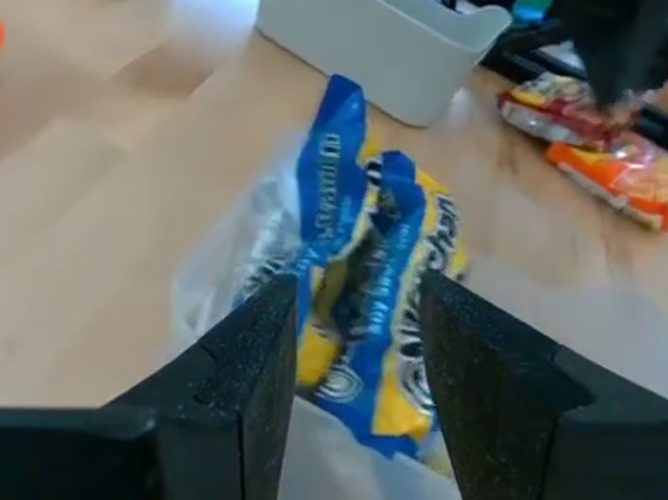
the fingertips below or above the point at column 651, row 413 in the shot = above
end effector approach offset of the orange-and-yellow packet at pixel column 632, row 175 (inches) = 13.7
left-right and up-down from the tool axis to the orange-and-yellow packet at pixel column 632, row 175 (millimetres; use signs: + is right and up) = [266, -86]
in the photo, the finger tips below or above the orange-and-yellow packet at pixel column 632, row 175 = below
